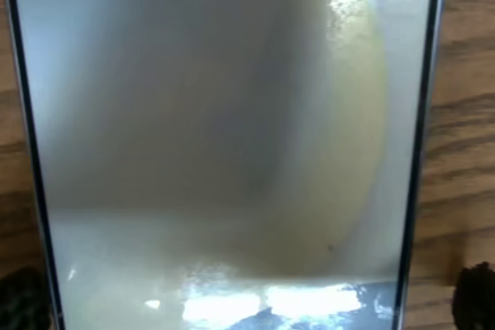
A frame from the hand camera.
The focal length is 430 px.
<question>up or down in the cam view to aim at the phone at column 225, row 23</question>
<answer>Up</answer>
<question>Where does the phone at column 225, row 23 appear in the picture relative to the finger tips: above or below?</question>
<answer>Above</answer>
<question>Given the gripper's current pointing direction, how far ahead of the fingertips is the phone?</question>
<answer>0.013 m</answer>
